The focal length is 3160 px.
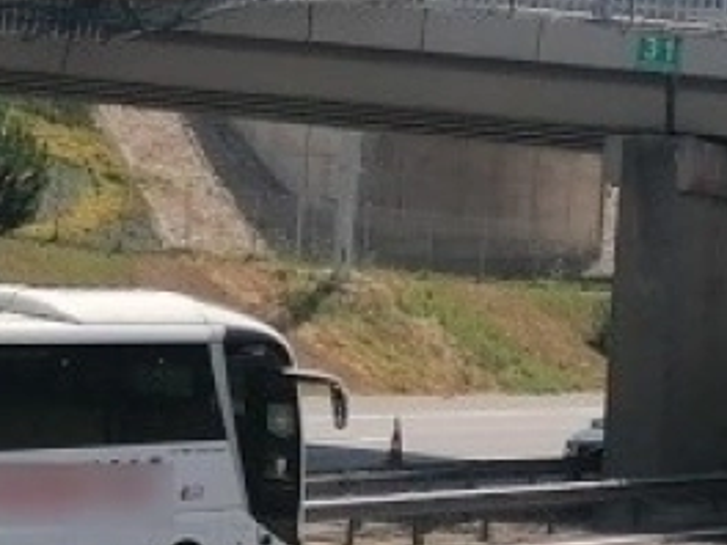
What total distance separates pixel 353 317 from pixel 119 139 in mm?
15604

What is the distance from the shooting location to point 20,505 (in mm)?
22657

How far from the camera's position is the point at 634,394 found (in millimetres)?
39508

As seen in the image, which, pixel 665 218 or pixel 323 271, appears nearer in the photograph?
pixel 665 218

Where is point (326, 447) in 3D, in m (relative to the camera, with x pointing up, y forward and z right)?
(-2.51, 45.46, -0.53)

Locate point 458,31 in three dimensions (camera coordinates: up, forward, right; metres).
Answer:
(2.97, 39.21, 1.17)

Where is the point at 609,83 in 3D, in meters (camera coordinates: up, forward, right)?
(2.35, 39.66, 3.05)

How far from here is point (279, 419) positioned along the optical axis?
2525cm

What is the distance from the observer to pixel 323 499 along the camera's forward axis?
1242 inches

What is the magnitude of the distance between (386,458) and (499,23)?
6374 mm

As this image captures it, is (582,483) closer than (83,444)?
No

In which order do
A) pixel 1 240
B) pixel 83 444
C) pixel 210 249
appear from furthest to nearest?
pixel 210 249, pixel 1 240, pixel 83 444

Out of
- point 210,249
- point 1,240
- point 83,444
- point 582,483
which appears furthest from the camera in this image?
point 210,249

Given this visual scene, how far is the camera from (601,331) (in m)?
72.7

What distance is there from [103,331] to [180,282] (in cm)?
3857

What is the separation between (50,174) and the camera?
62.0 m

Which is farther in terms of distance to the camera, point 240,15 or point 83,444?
point 240,15

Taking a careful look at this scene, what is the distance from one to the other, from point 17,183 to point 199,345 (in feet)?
109

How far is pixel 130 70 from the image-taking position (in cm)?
4127

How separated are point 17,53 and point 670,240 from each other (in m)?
8.97

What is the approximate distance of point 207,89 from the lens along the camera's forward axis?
135 feet

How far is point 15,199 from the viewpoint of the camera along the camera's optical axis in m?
57.3

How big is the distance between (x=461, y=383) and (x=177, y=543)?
40.5 metres
